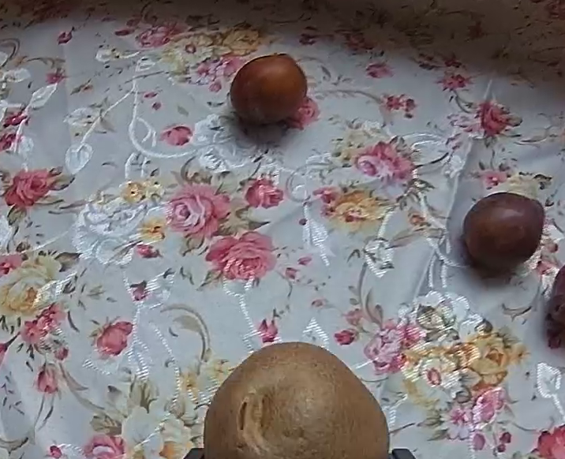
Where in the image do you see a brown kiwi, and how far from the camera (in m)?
(294,442), 0.117 m

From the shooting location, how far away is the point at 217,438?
0.123m

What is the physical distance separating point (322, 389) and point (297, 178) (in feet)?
0.529

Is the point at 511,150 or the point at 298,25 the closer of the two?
the point at 511,150

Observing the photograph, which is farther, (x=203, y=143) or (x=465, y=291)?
(x=203, y=143)

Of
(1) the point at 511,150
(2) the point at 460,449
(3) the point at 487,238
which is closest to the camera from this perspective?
(2) the point at 460,449

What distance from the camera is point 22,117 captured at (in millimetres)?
279

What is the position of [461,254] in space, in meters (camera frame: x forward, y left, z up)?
(0.265, -0.083, -0.010)

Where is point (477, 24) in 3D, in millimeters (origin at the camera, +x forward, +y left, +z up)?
(332, -116, 129)

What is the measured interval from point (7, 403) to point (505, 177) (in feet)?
0.847

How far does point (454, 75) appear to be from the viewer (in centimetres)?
32.2

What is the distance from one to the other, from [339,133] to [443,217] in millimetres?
66

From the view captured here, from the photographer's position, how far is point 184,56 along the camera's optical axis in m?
0.306

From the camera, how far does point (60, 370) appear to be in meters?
0.220

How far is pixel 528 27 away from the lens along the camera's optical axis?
12.50 inches

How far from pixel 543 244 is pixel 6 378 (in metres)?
0.256

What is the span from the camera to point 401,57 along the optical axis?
325mm

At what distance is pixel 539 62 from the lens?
0.335 meters
